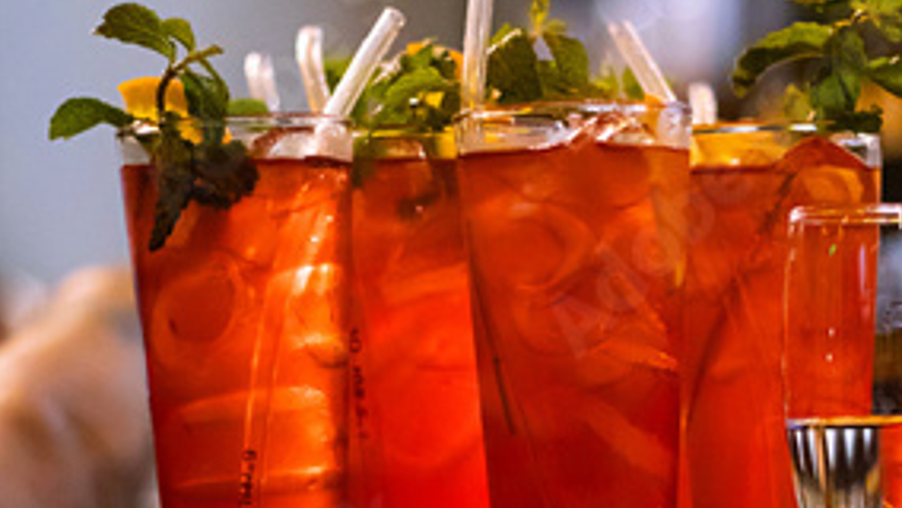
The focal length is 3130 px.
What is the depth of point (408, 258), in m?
0.868
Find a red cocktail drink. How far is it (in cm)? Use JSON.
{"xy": [255, 455], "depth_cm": 83.4}
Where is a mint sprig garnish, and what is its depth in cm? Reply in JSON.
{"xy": [169, 125], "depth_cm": 82.6}
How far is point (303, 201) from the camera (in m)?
0.839
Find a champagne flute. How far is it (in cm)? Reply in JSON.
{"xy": [875, 427], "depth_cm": 79.9}
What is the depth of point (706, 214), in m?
0.868
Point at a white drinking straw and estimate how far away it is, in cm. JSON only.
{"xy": [477, 20], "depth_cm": 84.8}
